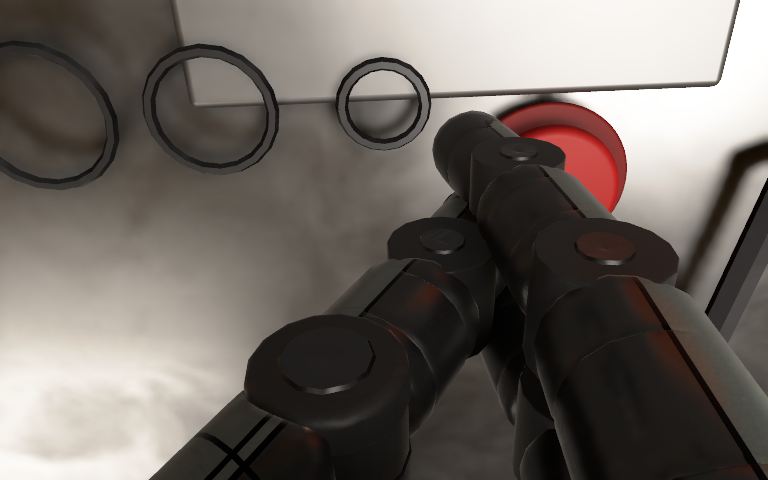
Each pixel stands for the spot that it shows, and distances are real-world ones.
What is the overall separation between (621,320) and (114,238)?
0.274 m

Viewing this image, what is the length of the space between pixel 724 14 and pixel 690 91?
0.034 metres

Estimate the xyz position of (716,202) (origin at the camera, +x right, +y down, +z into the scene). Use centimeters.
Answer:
(15.6, -1.8, 29.0)

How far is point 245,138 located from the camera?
26.9 centimetres

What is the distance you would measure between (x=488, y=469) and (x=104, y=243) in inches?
10.12

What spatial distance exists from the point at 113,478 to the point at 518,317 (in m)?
0.356

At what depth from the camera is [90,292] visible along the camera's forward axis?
0.308 m

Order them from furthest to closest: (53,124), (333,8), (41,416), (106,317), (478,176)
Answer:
1. (41,416)
2. (106,317)
3. (53,124)
4. (333,8)
5. (478,176)

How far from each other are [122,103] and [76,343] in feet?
0.454

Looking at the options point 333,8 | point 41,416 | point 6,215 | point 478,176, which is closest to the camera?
point 478,176

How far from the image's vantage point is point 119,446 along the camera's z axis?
36.3cm

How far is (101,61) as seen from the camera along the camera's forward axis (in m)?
0.251

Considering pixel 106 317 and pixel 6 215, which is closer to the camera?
pixel 6 215

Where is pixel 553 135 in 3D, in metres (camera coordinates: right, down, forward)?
(0.069, -0.042, 0.250)

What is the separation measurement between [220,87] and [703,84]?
19.7cm

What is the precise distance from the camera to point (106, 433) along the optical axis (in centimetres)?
35.7

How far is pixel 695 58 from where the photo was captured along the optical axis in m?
0.248

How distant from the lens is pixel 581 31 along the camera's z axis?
241 mm

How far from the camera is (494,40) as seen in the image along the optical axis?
24.2 cm

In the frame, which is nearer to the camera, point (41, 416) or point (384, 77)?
point (384, 77)

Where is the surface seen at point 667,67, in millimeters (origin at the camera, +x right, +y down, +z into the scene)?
(114, -70, 249)

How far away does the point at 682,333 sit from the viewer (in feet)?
0.205

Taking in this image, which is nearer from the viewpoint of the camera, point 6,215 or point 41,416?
point 6,215
